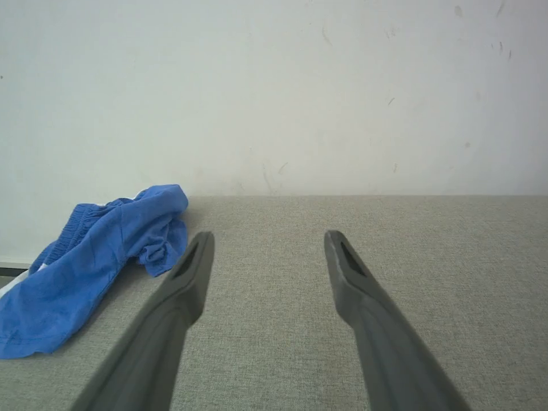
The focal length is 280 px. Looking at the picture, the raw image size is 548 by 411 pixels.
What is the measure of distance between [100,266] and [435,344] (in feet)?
1.026

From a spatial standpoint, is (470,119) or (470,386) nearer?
(470,386)

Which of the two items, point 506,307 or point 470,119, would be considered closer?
point 506,307

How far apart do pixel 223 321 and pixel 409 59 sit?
472mm

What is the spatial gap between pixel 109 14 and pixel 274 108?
0.317m

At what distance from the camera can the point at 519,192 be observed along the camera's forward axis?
556 millimetres

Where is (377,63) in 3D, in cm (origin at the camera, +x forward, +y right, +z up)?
(45.0, 17.1, 23.5)

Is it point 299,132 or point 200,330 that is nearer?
point 200,330

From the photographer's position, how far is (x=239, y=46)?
1.507 ft

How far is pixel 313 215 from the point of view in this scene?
1.293 ft

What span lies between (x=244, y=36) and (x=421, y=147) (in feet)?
1.251

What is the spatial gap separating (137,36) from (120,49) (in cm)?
4.4

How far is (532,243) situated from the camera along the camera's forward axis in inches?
11.40

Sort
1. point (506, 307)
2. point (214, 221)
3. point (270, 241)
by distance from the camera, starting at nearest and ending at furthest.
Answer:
1. point (506, 307)
2. point (270, 241)
3. point (214, 221)

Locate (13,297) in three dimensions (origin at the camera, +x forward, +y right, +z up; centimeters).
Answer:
(26.3, -24.9, -8.8)

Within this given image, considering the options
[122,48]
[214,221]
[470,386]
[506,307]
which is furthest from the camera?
[122,48]

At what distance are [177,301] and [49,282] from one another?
0.888 ft

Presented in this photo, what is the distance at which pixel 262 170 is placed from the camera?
1.972 feet

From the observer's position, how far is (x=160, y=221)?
1.143 feet

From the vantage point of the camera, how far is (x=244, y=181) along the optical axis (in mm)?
624

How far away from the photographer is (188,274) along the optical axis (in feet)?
0.276

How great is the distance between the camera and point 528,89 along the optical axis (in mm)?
443

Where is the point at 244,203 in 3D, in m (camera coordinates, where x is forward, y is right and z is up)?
(0.455, -0.049, 0.003)
